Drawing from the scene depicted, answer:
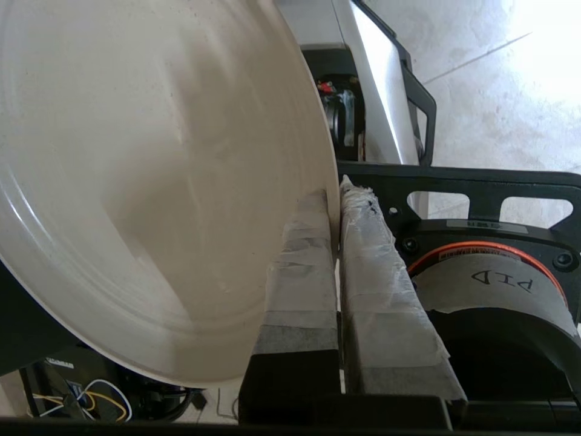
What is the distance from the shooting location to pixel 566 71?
2.877 feet

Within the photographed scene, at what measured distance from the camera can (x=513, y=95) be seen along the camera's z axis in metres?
0.936

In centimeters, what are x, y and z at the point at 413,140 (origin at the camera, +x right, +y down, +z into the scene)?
(26.4, -16.7, 82.6)

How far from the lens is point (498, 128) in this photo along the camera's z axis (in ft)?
3.198

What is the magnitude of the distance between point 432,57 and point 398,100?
0.842ft

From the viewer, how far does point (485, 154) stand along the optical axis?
39.75 inches

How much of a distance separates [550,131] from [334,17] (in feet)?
1.997

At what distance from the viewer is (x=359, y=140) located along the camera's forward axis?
86.7 centimetres

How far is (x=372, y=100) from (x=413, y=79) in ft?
0.302

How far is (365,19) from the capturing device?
0.764 meters

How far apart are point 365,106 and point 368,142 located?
0.077 meters

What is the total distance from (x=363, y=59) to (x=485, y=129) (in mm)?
419

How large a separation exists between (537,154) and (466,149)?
172 mm

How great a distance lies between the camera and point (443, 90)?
38.77 inches

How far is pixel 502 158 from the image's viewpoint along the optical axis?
999mm

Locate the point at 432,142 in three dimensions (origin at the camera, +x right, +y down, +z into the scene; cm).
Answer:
(30.7, -16.4, 82.9)

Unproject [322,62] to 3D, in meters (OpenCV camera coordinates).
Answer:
(0.068, -0.330, 0.823)

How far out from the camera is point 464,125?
3.281 feet
